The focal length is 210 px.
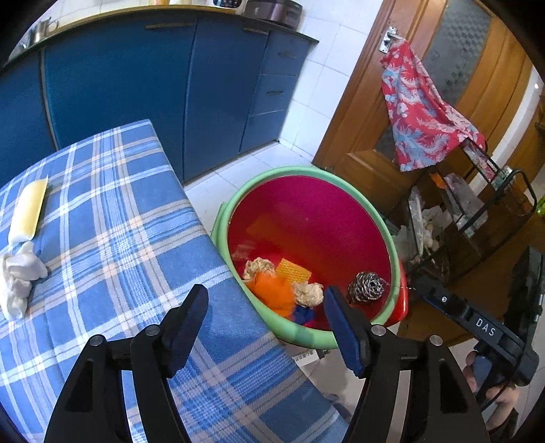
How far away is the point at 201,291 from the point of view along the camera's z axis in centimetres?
10.7

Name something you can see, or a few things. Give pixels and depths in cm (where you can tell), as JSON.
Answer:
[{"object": "round green-rimmed red plastic basin", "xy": [392, 238]}, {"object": "steel-wire scourer", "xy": [366, 286]}, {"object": "white crumpled tissue", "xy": [18, 276]}, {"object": "blue plaid-covered counter", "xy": [102, 221], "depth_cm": 16.2}, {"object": "orange crumpled plastic bag", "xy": [274, 290]}]

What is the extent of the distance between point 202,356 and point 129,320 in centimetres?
6.2

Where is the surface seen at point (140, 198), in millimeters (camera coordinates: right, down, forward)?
(-134, -36, 190)

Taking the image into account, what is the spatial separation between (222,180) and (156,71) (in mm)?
655

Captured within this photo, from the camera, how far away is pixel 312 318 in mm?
406

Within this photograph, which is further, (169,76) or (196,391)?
(169,76)

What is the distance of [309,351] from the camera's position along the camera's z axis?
38.6cm

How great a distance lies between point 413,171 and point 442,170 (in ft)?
1.077

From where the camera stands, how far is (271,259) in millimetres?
462

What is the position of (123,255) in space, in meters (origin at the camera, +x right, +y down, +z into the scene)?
(-0.126, 0.019, 0.152)

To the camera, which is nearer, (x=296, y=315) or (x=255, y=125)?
(x=296, y=315)

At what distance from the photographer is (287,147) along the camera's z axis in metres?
1.369

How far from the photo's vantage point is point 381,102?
81.0cm

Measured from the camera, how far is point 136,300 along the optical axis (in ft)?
0.444

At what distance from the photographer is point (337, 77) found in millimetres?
888

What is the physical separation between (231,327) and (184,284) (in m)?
0.051

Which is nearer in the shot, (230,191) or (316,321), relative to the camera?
(316,321)
